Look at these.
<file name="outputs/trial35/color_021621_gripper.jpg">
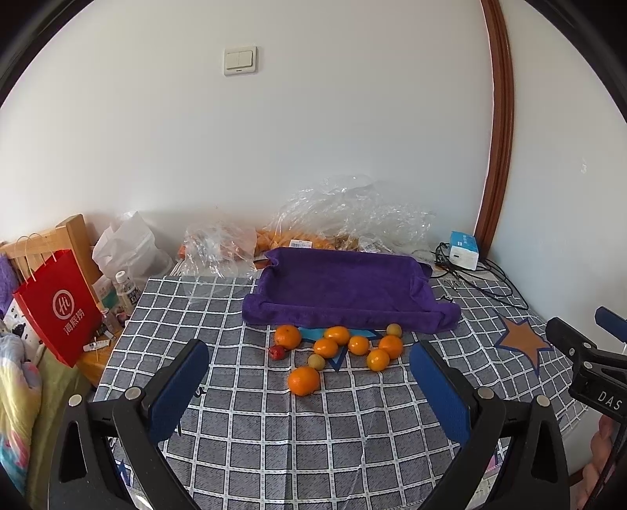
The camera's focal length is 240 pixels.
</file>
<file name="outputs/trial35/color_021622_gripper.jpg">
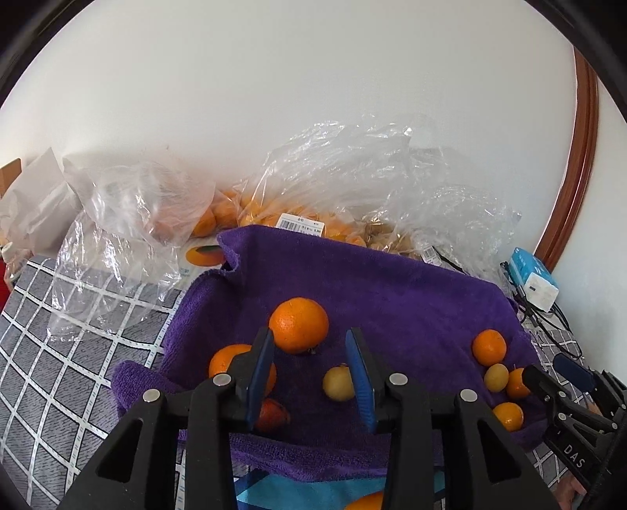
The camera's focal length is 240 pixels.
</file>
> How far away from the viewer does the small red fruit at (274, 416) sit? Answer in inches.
4.6
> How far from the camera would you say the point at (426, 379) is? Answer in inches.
6.6
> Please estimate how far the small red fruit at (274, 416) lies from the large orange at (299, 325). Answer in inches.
2.4
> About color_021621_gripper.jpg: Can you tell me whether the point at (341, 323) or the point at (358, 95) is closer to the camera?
point at (341, 323)
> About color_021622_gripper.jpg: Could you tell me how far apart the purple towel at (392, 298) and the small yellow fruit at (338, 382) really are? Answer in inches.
5.3
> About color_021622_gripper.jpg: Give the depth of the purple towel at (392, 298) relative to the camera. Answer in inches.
9.7
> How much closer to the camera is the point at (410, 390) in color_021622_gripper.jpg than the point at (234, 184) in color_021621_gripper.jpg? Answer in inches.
21.3
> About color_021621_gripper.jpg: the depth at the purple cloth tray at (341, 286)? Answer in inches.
19.7
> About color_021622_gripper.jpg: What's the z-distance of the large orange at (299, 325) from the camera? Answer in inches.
6.1
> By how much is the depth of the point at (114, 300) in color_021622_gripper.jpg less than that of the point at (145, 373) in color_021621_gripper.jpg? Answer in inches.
4.8
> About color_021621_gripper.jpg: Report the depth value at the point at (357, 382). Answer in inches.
12.3
